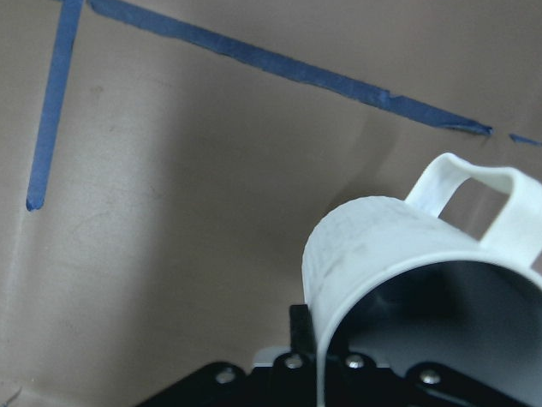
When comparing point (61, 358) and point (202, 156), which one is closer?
point (202, 156)

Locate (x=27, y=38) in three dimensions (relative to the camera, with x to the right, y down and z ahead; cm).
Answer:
(-12.6, -8.5, 20.6)

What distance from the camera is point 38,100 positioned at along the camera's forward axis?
0.212m

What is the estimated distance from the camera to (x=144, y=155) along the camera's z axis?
0.217m

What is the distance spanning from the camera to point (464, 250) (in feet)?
0.494

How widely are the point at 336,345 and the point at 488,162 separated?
14.5cm

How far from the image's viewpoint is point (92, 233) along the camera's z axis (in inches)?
8.97

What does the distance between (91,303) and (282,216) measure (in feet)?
0.421

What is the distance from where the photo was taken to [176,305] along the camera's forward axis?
0.238m

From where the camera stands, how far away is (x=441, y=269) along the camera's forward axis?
8.04 inches

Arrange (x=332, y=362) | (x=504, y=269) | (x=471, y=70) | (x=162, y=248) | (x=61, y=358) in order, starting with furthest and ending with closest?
1. (x=61, y=358)
2. (x=162, y=248)
3. (x=471, y=70)
4. (x=504, y=269)
5. (x=332, y=362)

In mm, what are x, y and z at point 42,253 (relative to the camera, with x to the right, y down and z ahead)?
(-134, 29, 233)

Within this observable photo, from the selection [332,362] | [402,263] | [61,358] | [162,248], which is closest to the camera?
[332,362]

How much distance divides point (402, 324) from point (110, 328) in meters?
0.172

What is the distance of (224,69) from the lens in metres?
0.206

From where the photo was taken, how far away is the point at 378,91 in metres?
0.206

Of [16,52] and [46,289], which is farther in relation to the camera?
[46,289]

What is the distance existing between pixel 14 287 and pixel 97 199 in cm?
8.0

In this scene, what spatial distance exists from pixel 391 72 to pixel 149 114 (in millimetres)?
128

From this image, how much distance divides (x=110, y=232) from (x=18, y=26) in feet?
0.383

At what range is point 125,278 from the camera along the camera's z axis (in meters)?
0.234

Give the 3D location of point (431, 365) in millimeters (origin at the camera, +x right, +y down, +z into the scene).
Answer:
(44, 45, 109)

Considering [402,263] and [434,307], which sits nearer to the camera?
[402,263]
